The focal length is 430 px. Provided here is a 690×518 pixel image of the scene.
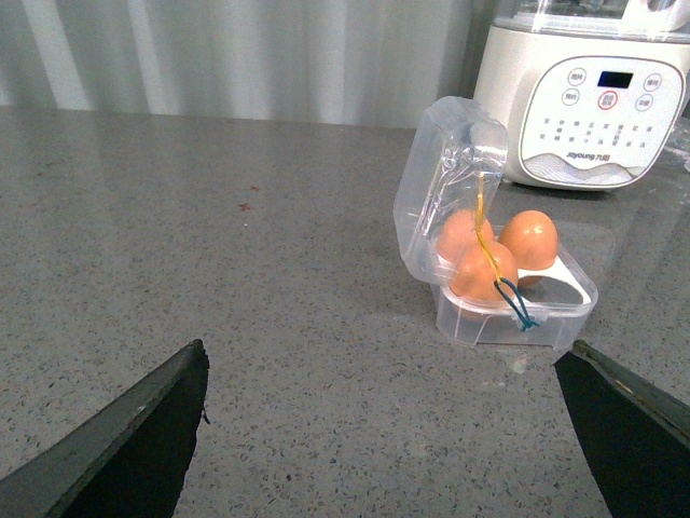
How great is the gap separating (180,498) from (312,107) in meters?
0.632

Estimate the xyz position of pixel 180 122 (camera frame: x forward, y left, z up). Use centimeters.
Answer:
(72.0, 27.6, 24.0)

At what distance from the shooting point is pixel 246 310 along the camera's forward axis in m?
0.298

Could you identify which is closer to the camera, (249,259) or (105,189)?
(249,259)

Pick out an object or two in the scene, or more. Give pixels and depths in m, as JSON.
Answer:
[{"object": "white appliance", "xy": [588, 103], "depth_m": 0.440}, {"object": "round buttons", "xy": [577, 76], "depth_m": 0.429}, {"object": "small display", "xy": [615, 79], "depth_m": 0.426}]

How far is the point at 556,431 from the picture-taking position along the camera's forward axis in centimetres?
22.2

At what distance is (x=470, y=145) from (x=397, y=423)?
0.144 meters

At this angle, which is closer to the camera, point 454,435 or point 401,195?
point 454,435

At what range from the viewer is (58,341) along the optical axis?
0.264 meters

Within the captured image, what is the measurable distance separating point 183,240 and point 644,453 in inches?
14.23

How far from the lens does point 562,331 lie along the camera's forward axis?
0.270 m

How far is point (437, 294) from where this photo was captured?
0.966 feet

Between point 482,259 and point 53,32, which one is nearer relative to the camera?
point 482,259

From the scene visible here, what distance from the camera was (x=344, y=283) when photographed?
0.329 metres

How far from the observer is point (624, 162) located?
0.468 meters

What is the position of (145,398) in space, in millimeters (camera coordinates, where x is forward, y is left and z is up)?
(77, 36, -24)

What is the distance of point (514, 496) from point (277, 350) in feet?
0.486

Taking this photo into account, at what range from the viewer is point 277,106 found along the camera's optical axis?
2.316ft
